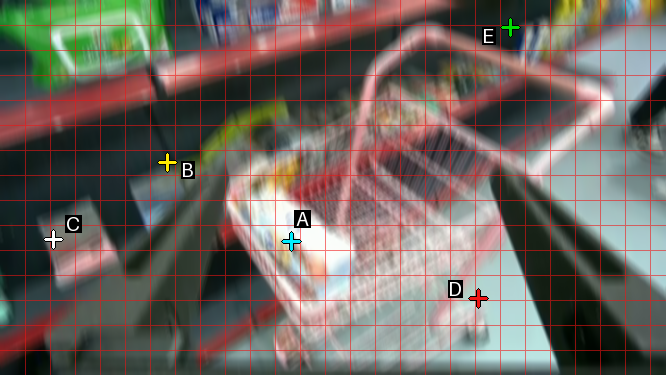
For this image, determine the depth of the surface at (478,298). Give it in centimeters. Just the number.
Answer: 124.8
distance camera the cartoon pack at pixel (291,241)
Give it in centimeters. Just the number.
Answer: 57.5
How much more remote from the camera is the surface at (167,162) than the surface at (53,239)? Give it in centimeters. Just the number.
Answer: 21.7
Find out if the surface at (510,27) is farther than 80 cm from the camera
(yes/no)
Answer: Yes
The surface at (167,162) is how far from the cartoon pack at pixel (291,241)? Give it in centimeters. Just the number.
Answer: 63.9
